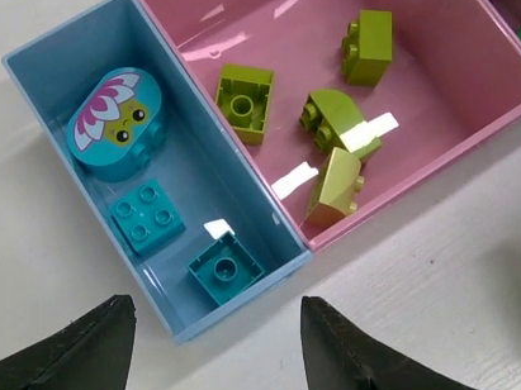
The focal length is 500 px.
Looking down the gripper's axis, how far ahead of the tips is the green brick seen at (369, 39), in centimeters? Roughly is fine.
20 centimeters
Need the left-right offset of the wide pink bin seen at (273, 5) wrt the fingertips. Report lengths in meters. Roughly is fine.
right: 0.03 meters
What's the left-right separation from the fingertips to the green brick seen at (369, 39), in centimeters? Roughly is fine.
right: 9 centimeters
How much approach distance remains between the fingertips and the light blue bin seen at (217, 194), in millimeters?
137 millimeters
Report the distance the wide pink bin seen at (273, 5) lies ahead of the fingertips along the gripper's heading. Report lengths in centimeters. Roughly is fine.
25 centimeters
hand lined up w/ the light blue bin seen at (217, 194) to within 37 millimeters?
nope
